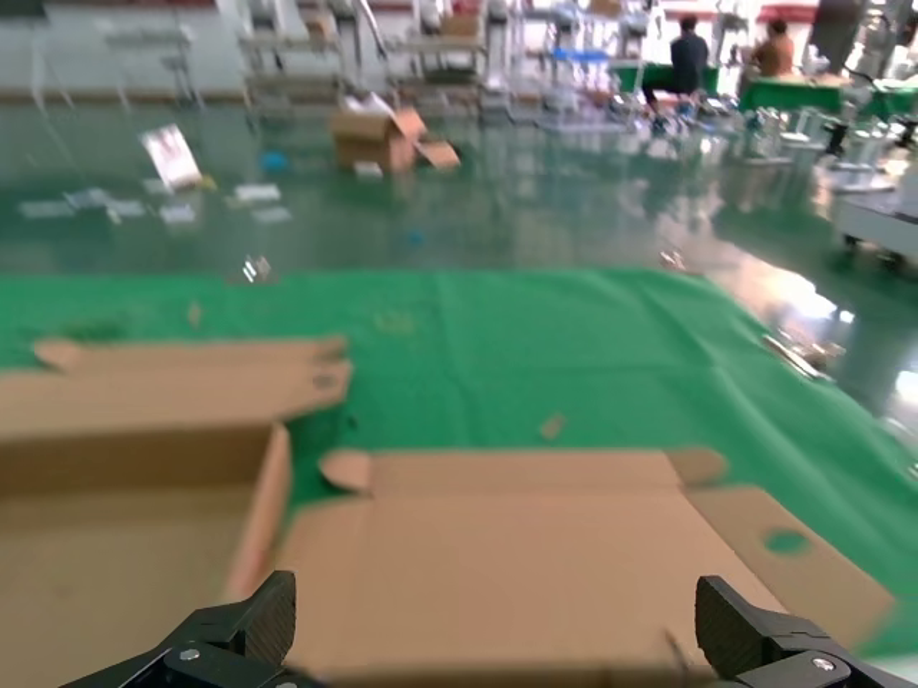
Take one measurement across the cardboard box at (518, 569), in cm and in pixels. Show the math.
Physical size ≈ 31.4 cm
Endpoints: (278, 569), (855, 569)
Size in the image = 855 − 278 = 577 px
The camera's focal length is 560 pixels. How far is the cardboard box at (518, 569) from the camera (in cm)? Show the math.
Distance from the camera = focal length × physical size / size in the image = 560 × 31.4 / 577 = 30.5 cm
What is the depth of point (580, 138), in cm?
544.0
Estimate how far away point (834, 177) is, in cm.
447.8
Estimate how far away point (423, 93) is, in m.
5.595
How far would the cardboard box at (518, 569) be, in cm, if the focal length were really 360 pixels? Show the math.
Distance from the camera = focal length × physical size / size in the image = 360 × 31.4 / 577 = 19.6 cm
